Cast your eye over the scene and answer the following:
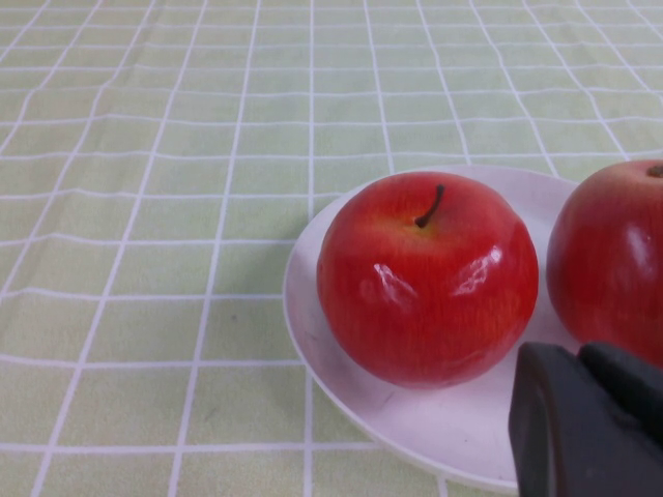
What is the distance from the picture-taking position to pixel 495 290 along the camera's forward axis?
0.686ft

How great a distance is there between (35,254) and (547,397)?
0.292m

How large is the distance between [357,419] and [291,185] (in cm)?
16.8

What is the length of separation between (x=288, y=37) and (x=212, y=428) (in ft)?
1.209

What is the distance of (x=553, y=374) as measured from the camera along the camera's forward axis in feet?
0.316

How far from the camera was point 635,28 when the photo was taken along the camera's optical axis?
1.730 feet

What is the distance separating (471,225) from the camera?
21.7 cm

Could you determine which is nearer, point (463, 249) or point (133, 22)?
point (463, 249)

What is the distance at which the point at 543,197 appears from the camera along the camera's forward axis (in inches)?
13.14

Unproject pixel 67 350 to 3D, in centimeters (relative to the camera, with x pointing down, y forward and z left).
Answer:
(4.1, 27.3, 11.3)

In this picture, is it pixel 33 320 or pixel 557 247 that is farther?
pixel 33 320

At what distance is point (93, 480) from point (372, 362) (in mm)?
110

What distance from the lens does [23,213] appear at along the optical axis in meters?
0.345

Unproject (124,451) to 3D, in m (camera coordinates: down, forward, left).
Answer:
(0.073, 0.237, 0.076)

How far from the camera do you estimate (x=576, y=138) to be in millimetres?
399

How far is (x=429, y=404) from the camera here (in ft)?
0.814

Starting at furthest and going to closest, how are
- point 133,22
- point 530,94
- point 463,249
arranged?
point 133,22
point 530,94
point 463,249

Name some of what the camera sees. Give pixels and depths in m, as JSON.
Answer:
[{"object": "apples", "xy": [428, 276], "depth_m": 0.206}]
